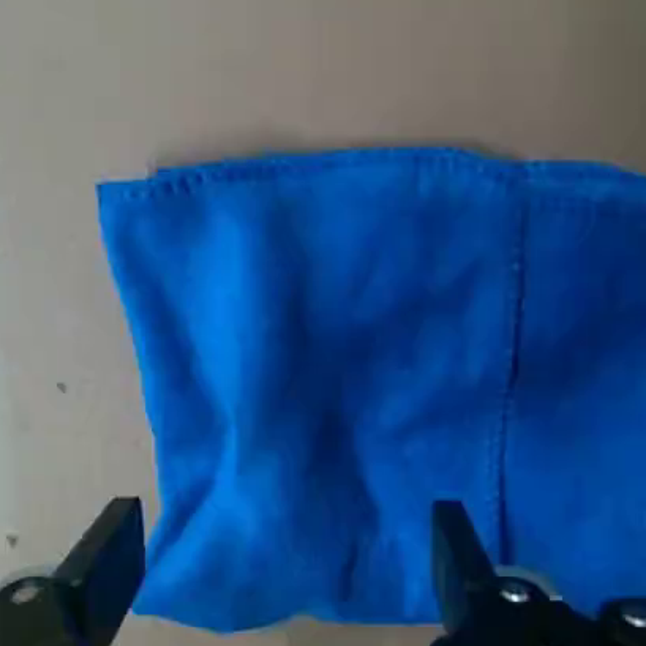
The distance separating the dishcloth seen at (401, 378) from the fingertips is 0.054 m.
